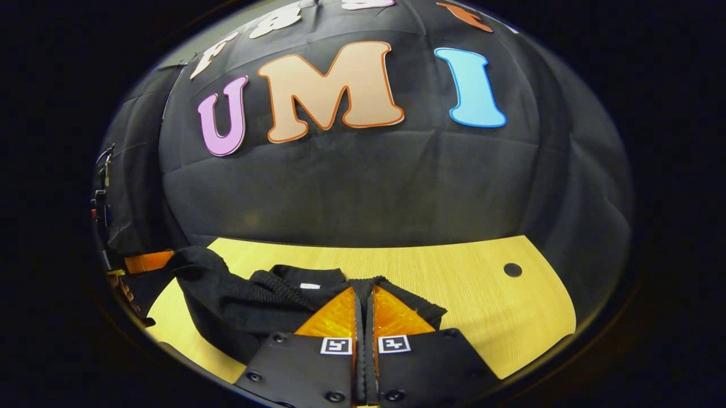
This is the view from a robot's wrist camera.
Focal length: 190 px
> Need depth of the black cloth wall @ (x=363, y=187) from the camera. Give it in centimetres. Roughly is fine.
about 47 centimetres
> Give the depth of the tabletop @ (x=513, y=269) relative to the camera. Give it in centimetres. Roughly is fine.
about 30 centimetres
> Quick one: depth of the point at (x=265, y=186) (centimetres)? Roughly is fine.
about 50 centimetres
> Report the depth value at the point at (x=264, y=174). Give it in centimetres. Roughly is fine.
about 49 centimetres
